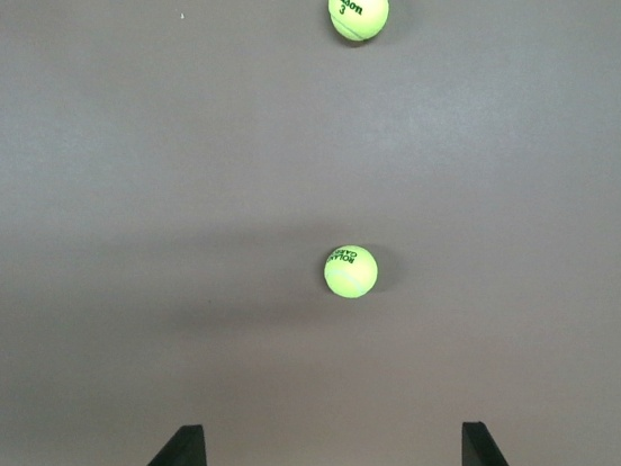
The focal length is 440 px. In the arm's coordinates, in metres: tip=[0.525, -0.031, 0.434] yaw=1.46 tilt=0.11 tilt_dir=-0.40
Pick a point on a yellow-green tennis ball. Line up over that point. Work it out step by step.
Yellow-green tennis ball: at (351, 267)
Spot straight below the gripper: (360, 248)
Gap right in the image ≈ -0.011 m
Gap up in the image ≈ -0.019 m
Image right, in the arm's axes = (cos(yaw), sin(yaw)) = (cos(1.46), sin(1.46)) = (0.111, 0.994)
Image up, in the arm's axes = (-sin(yaw), cos(yaw)) = (-0.994, 0.111)
Move = gap right * image right + gap up * image up = -0.011 * (0.111, 0.994) + (-0.019) * (-0.994, 0.111) = (0.018, -0.013) m
Target = tip + move = (0.525, -0.031) + (0.018, -0.013) = (0.543, -0.044) m
Distance to move = sqrt(0.018^2 + (-0.013)^2) = 0.022 m
Lined up before the move (within 0.02 m)? 0.022 >= 0.02, so no
